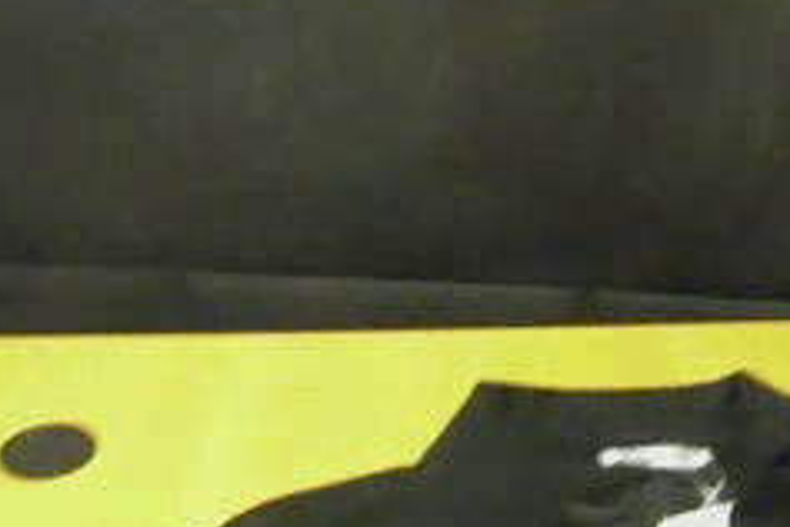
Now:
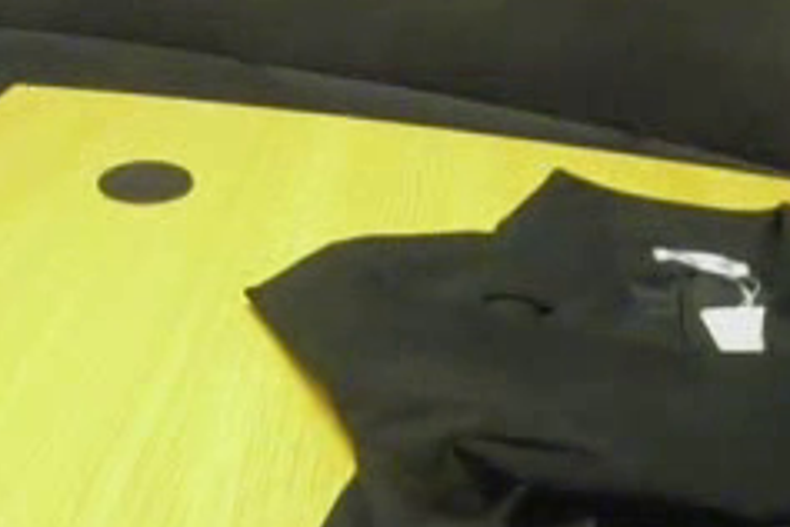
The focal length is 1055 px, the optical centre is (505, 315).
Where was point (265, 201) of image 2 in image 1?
[172, 460]
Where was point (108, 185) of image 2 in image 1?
[8, 459]
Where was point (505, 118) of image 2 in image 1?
[443, 299]
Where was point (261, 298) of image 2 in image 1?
out of view
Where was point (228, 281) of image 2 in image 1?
out of view
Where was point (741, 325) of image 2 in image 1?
out of view
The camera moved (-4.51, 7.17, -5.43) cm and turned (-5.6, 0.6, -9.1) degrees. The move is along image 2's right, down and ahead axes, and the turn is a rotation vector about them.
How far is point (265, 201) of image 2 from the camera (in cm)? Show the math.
Match in image 1: (172, 460)
Lens distortion: too large to triangulate
Depth ≈ 55.9 cm
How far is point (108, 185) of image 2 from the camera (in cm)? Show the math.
Match in image 1: (8, 459)
Lens distortion: too large to triangulate
Depth ≈ 54.7 cm
